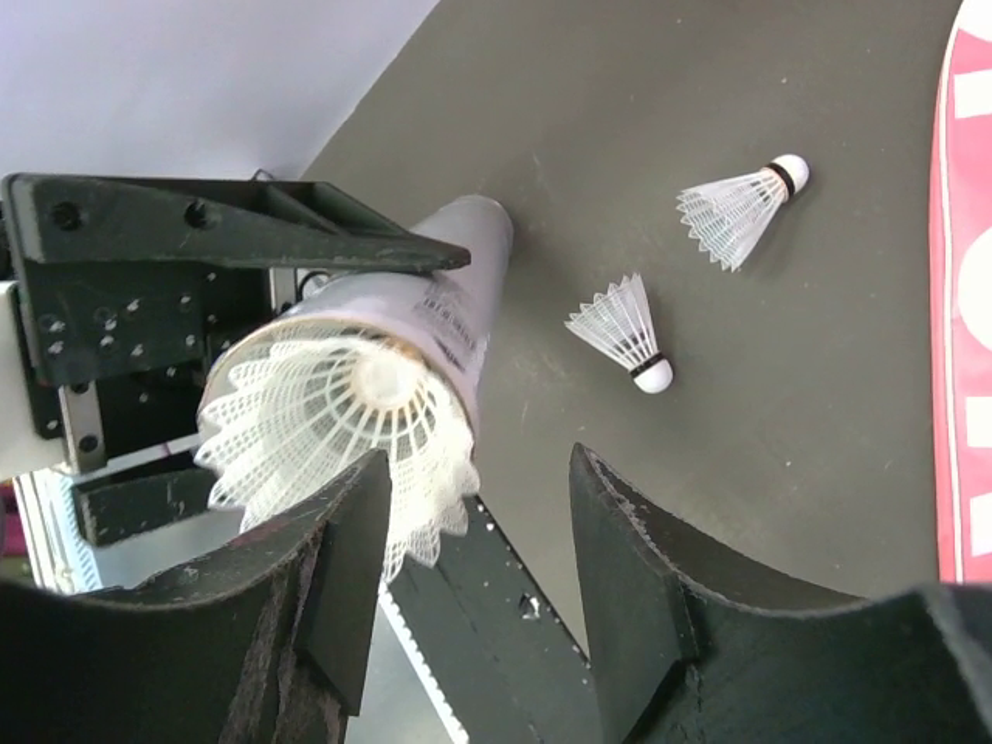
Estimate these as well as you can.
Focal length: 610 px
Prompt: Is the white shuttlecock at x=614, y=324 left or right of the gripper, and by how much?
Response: Looks like 0.084 m right.

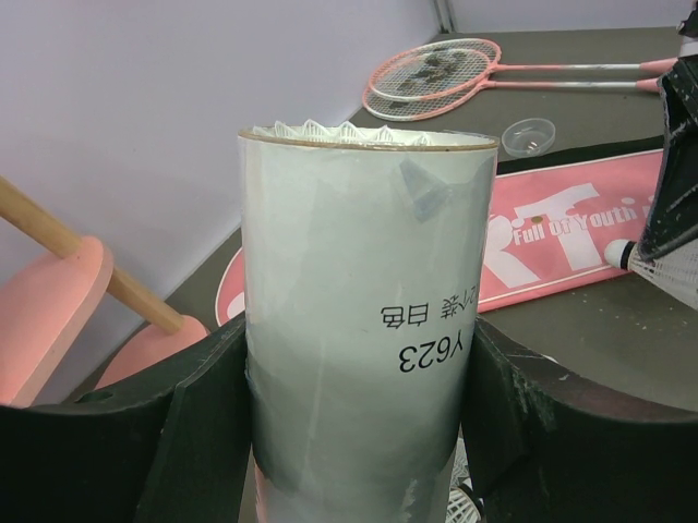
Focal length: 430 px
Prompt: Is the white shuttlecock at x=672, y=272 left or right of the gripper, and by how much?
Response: Looks like 0.256 m right.

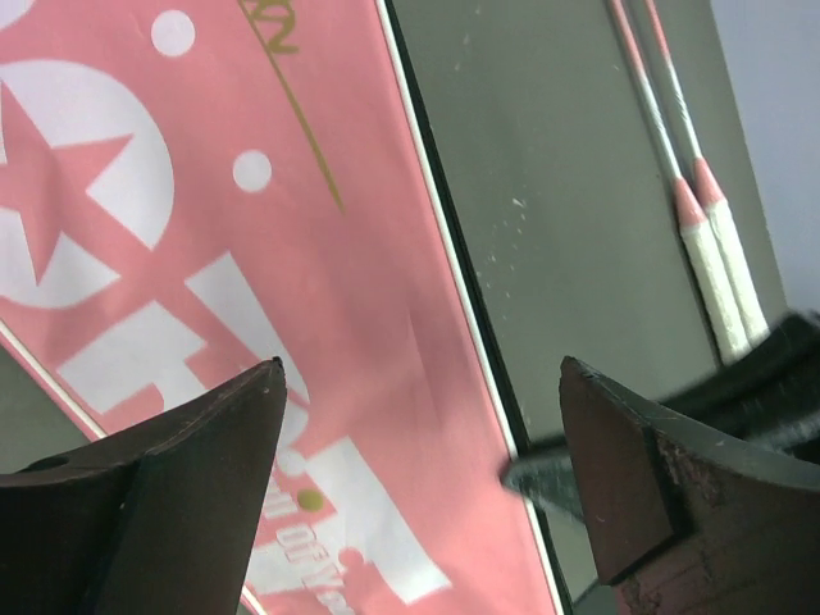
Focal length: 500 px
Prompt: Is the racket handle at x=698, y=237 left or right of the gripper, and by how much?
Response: Looks like 0.259 m right.

